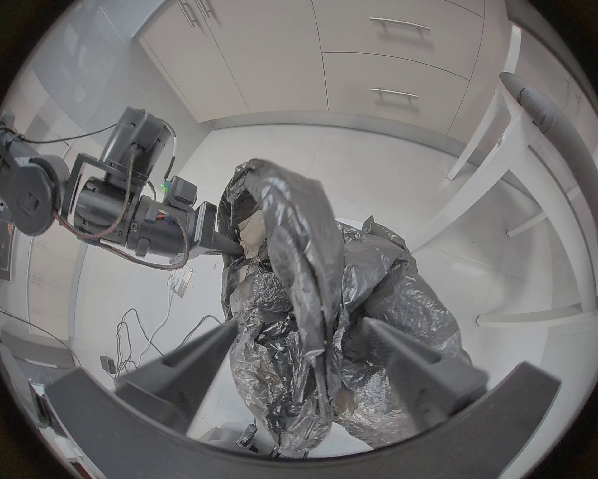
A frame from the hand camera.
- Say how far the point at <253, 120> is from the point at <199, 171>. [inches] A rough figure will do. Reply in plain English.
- Around 16 in.
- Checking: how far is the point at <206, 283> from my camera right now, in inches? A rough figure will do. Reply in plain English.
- Looks like 20 in.
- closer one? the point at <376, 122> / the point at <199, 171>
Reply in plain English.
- the point at <376, 122>
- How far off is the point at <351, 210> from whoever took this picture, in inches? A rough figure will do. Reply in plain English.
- It's roughly 19 in from the lens.
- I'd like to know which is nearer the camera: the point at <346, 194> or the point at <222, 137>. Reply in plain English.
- The point at <346, 194> sits closer.
